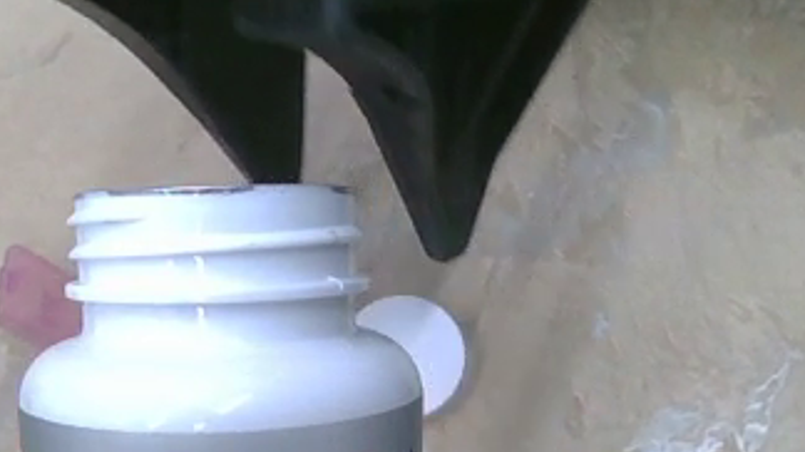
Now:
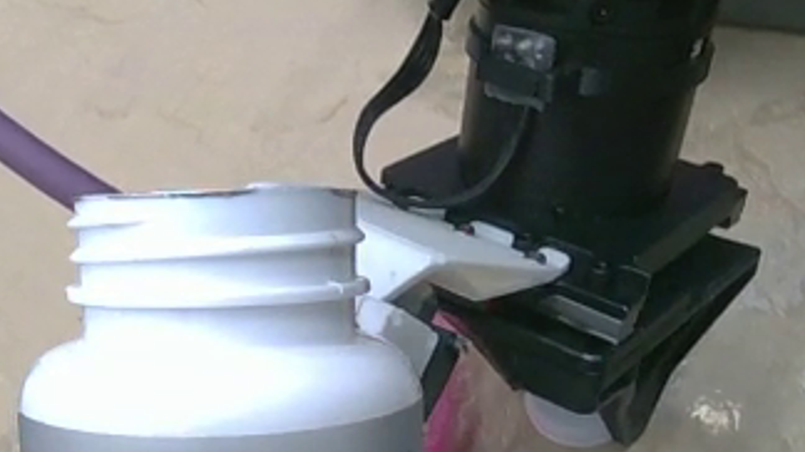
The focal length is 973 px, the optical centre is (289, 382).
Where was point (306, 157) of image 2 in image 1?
[31, 108]
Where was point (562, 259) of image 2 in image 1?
hidden
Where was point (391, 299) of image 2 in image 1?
hidden
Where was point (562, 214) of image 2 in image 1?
hidden
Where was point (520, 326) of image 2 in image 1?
moved
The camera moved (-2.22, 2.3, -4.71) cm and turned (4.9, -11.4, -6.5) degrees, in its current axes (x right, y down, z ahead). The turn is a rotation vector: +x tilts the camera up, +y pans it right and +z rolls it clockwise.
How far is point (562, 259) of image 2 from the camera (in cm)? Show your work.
In image 1: hidden, so can't triangulate
Estimated depth ≈ 22.5 cm
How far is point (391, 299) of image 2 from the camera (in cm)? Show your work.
In image 1: hidden, so can't triangulate
Estimated depth ≈ 19.5 cm
